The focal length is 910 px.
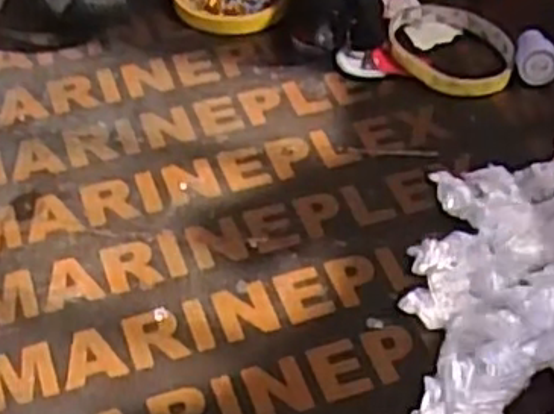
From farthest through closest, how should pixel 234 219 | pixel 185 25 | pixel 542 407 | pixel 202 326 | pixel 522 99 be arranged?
pixel 185 25
pixel 522 99
pixel 234 219
pixel 202 326
pixel 542 407

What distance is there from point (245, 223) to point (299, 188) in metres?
0.042

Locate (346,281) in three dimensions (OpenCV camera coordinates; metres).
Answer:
(0.037, 0.040, 0.485)

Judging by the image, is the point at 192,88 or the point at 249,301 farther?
the point at 192,88

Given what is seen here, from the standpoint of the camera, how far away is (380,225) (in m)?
0.511

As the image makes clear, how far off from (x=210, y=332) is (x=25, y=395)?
0.306ft

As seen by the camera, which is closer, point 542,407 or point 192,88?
point 542,407

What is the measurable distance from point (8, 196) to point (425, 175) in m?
0.239

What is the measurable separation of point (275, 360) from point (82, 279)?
11.4 cm

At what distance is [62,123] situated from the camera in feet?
1.901

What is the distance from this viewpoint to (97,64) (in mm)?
618

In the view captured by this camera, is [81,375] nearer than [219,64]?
Yes

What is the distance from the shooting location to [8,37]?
0.646 meters

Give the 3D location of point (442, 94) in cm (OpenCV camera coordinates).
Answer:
(10.6, -7.1, 58.8)

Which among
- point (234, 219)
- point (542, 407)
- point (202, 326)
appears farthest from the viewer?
point (234, 219)

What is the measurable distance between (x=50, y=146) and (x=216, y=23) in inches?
5.88

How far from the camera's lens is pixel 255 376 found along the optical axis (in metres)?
0.445

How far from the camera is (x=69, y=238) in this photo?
0.513 m

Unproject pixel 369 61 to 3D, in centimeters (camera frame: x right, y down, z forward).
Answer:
(6.1, -9.4, 60.4)

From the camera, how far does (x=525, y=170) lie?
0.532m

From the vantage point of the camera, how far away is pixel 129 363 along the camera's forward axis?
0.455 metres

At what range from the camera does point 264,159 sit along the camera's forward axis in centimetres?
55.0

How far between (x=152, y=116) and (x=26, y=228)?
110 mm
